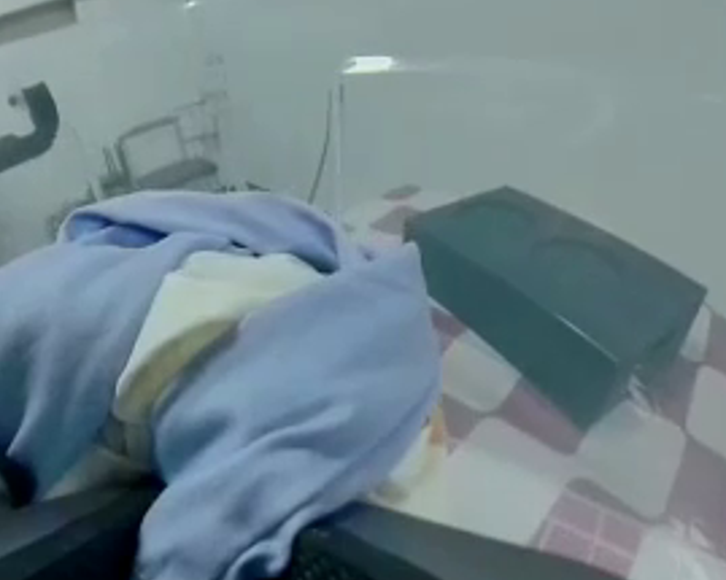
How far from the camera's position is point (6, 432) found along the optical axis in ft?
0.202

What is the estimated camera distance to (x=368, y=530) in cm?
7.8

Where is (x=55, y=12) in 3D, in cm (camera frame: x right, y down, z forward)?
(-145.1, -150.0, 143.6)

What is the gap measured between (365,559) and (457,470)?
8.88 inches

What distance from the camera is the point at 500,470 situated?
0.277 m

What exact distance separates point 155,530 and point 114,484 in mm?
16

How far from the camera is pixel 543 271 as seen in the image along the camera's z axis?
0.351 meters

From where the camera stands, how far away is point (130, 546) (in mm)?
66

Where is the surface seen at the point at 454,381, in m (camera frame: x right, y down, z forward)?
(0.075, 0.073, 0.342)

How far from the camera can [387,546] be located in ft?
0.245

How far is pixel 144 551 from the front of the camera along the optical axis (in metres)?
0.066

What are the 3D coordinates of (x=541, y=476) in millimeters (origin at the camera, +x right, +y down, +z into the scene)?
(125, 121, 273)

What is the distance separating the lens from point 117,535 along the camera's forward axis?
6.3 centimetres

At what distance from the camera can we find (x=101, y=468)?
7.1 cm
